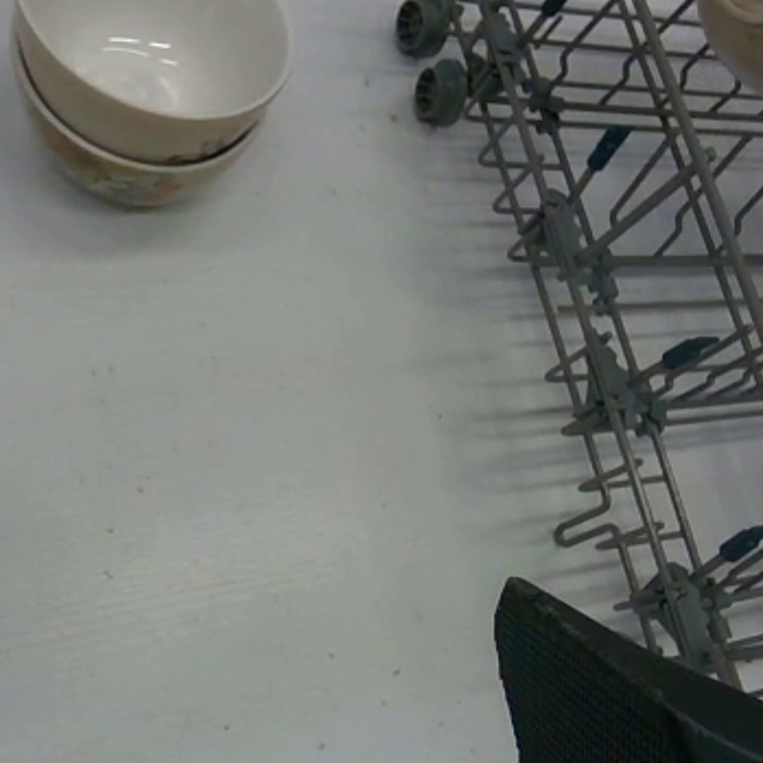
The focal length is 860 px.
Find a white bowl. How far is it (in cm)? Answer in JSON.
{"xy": [160, 60], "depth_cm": 39.5}
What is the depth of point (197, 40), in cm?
39.0
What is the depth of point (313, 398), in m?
0.416
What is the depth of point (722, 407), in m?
0.489
